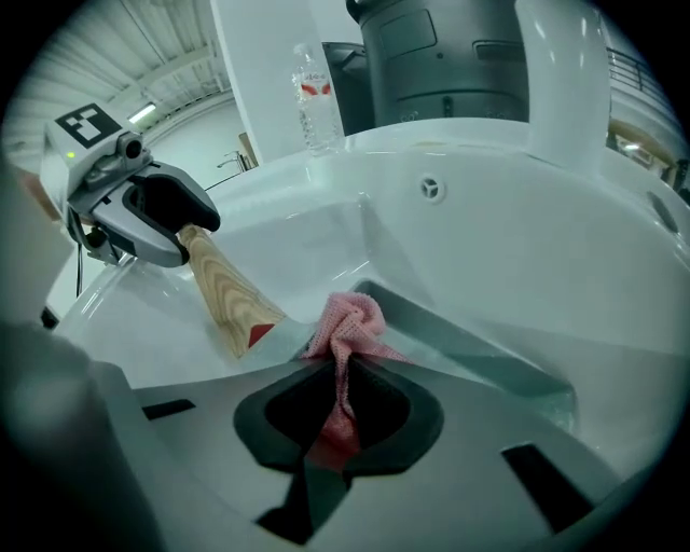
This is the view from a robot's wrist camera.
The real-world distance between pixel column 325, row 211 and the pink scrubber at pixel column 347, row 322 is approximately fourteen centimetres.
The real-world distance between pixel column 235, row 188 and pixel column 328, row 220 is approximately twenty-four centimetres.
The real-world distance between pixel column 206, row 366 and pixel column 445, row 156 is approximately twenty-eight centimetres.
